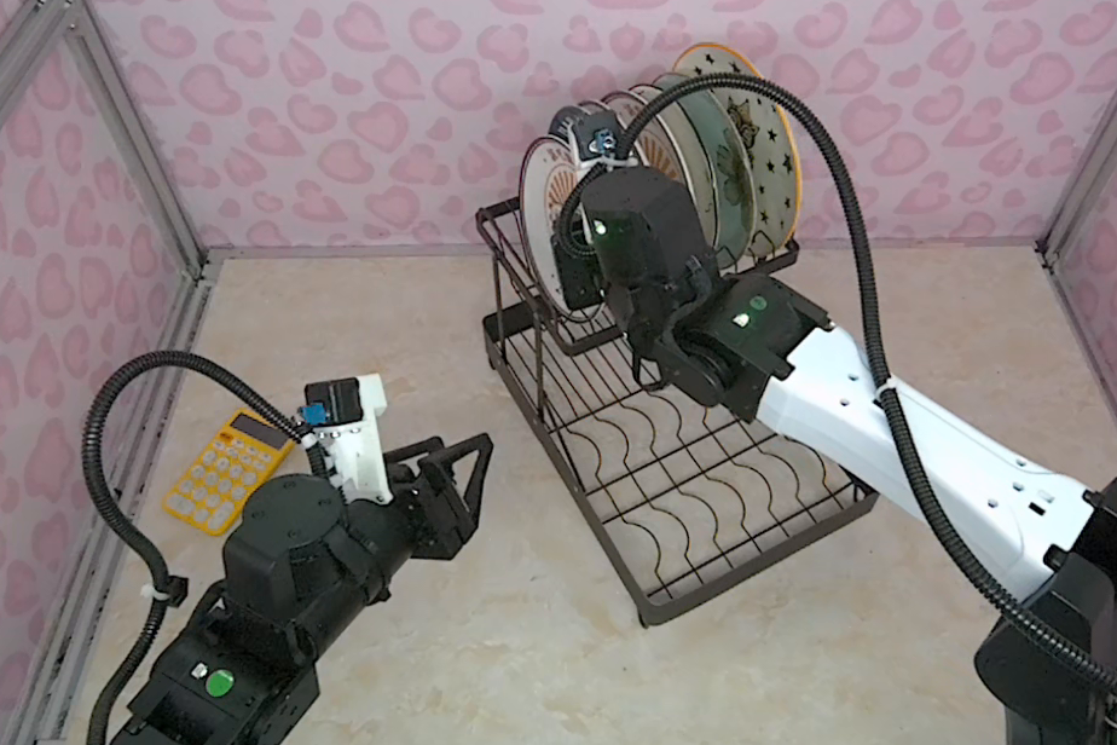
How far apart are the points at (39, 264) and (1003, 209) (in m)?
1.182
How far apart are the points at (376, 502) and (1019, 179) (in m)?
0.968
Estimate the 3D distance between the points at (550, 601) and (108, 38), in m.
0.783
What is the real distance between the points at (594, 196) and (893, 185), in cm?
74.6
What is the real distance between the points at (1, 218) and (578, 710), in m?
0.735
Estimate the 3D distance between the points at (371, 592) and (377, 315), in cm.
61.2
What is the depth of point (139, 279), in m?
1.149
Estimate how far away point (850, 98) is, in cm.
109.2
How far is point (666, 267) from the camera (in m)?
0.558
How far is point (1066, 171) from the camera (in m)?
1.181
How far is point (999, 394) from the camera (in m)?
1.074
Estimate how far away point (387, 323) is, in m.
1.170
